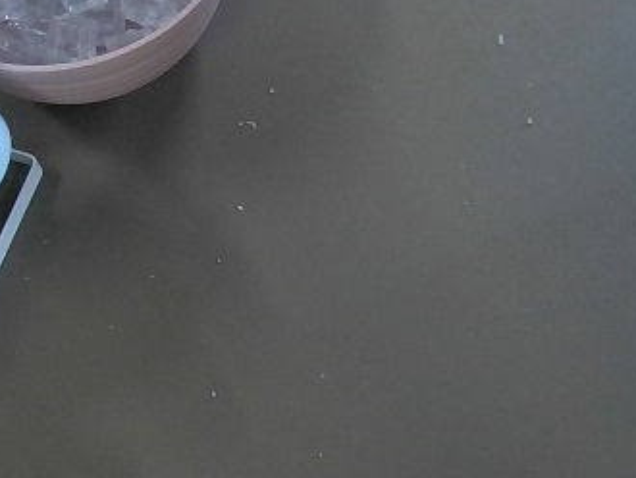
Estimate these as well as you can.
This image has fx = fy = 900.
> Depth comparison between point (118, 461) and point (436, 29): which is farther?
Point (436, 29)
> Where along the depth axis is point (20, 232), counting from the camera? Answer in inches.
20.2 inches
> does the camera sit more than 30 inches from point (6, 386)
Return a boolean.
False
> Let me know the depth of point (530, 471). Answer in inches.
18.4 inches
> Point (20, 232) to point (530, 471), how far? Answer in inches.
12.3 inches
> 29 inches: is point (494, 477) farther than that from the camera? Return a boolean.
False
> Estimate depth: point (35, 453). Answer in inches.
18.4 inches
> How far do you reckon point (436, 29) is from point (6, 386)? Answer in inches.
13.0 inches
